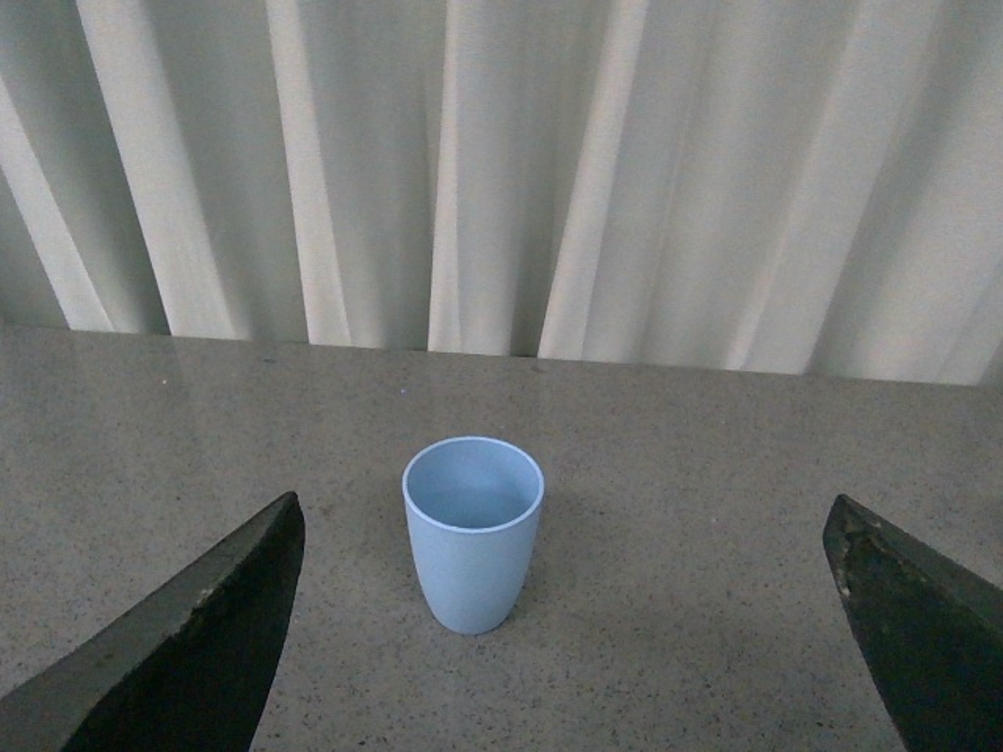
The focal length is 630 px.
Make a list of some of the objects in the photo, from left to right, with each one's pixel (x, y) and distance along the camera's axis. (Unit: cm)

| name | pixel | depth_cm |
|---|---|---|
| light blue cup | [474, 503] | 40.4 |
| white curtain | [762, 185] | 57.7 |

